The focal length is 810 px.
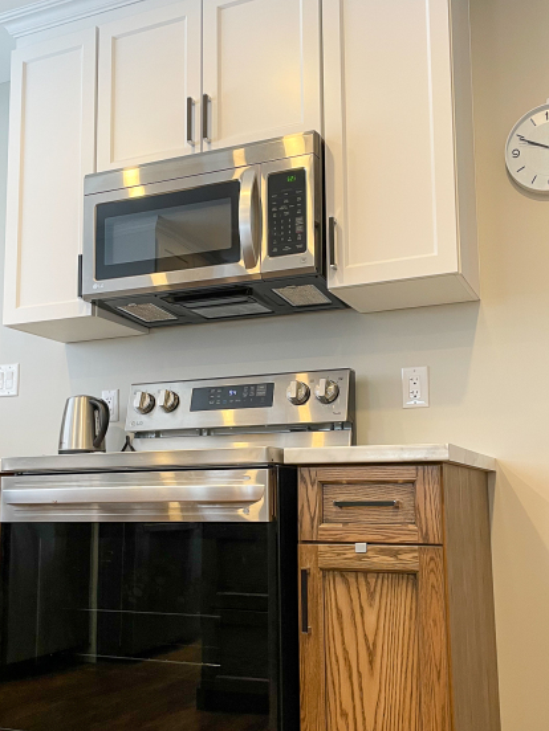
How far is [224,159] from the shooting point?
7.50 ft

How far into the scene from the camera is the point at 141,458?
191 cm

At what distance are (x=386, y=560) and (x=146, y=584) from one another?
575 millimetres

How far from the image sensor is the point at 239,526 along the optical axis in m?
1.77

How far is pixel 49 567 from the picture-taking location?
6.52 feet

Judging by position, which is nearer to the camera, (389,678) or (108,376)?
(389,678)

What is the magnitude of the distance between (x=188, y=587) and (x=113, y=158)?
53.9 inches

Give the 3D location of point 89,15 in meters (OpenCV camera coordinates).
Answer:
(-0.60, -1.14, 2.63)

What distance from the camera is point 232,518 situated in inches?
69.9

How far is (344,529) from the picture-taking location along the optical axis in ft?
5.71

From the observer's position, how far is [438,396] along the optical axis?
2.32 metres

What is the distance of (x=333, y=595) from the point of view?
1732mm

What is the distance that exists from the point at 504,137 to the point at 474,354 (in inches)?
25.4

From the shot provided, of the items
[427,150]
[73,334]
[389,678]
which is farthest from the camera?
[73,334]

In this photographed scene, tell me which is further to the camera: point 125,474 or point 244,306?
point 244,306

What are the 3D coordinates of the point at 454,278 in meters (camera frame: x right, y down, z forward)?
(0.47, -0.23, 2.13)

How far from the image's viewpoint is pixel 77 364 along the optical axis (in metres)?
2.84

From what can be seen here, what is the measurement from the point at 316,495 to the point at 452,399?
0.69 meters

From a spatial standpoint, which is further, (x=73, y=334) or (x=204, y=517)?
(x=73, y=334)

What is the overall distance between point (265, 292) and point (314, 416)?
385mm

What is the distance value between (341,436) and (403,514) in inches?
24.5

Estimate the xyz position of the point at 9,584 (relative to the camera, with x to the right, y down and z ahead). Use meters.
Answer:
(-0.68, 0.56, 2.03)

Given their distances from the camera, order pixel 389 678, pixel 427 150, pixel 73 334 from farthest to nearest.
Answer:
1. pixel 73 334
2. pixel 427 150
3. pixel 389 678
